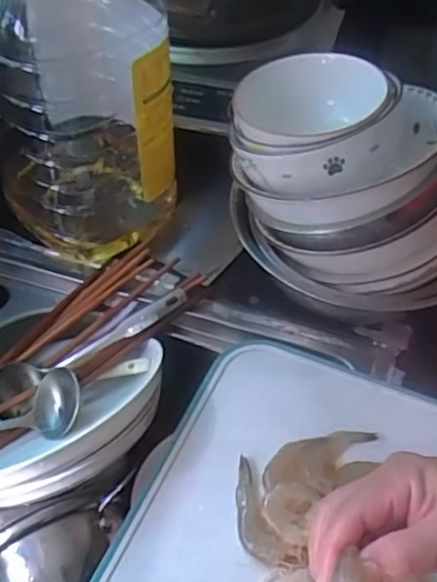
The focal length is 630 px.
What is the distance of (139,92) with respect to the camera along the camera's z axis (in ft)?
1.631

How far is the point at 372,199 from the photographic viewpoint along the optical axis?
461 millimetres

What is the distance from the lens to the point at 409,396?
1.659ft

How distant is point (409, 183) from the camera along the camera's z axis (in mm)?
454

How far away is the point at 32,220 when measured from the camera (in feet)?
1.934

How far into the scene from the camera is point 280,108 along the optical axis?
53.0 centimetres

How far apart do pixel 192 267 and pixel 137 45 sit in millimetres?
203

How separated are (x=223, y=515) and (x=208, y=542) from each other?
0.073 ft

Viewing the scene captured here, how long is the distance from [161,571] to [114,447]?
0.100 m

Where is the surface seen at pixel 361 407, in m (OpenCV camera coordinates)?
(0.114, 0.093, 0.501)

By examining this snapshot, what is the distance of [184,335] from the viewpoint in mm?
573

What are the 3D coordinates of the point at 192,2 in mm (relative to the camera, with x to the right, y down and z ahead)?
(-26, -288, 638)

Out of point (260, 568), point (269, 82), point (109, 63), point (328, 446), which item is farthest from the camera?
point (109, 63)

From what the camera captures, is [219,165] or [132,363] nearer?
[132,363]

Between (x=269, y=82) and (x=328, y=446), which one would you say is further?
(x=269, y=82)

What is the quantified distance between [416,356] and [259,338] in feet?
0.448

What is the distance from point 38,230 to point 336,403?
0.311 meters

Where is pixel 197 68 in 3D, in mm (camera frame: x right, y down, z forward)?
(-22, -232, 666)

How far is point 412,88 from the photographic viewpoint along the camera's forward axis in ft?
1.726

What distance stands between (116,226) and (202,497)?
0.276 m

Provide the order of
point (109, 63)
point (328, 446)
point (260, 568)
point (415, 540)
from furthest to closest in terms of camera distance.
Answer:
point (109, 63)
point (328, 446)
point (260, 568)
point (415, 540)

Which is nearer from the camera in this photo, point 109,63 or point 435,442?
point 435,442

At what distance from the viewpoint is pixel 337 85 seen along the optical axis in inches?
20.61
